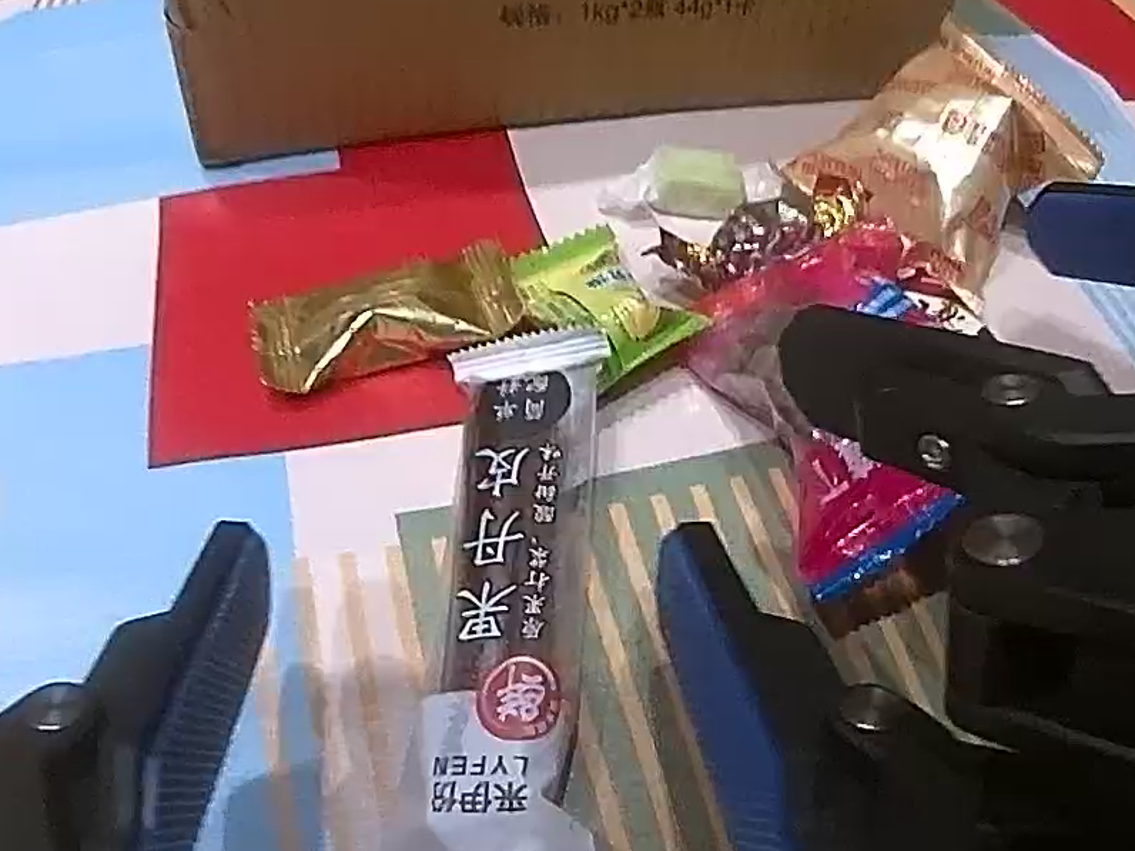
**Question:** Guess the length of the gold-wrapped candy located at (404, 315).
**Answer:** 5.8 centimetres.

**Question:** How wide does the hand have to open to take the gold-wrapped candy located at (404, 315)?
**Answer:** 2.1 centimetres.

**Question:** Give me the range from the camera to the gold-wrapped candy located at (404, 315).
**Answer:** 18.5 centimetres.

